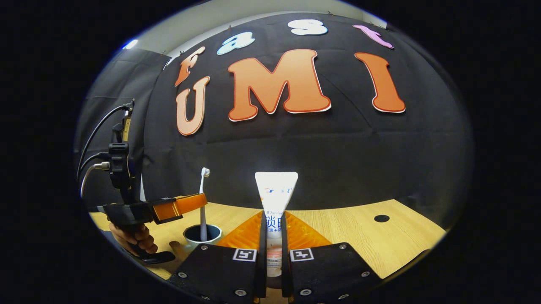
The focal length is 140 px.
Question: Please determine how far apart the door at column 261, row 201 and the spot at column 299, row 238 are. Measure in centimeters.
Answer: door not visible

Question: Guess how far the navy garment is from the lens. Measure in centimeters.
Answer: not found

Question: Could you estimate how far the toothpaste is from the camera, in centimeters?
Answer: approx. 14.0 centimeters

